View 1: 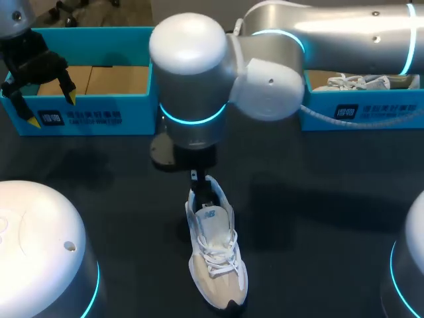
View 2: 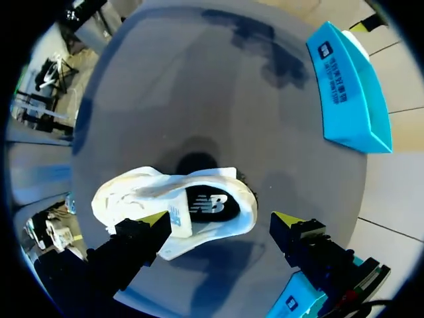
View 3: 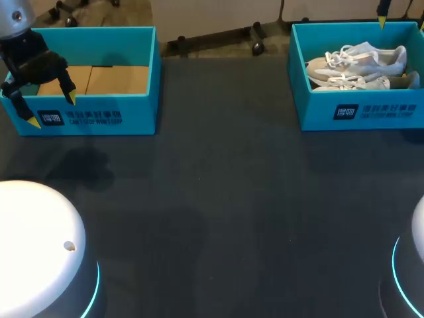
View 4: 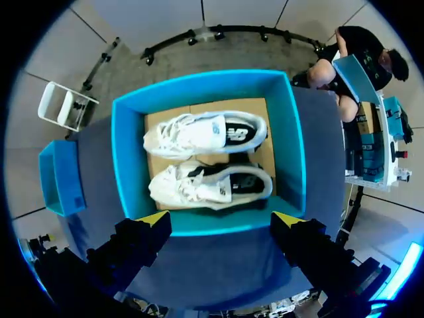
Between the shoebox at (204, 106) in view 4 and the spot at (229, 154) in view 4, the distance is 5.8 in.
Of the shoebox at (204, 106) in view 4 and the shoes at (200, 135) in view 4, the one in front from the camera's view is the shoes.
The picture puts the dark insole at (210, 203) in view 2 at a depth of 8.1 in.
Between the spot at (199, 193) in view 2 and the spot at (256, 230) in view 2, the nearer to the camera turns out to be the spot at (199, 193) in view 2.
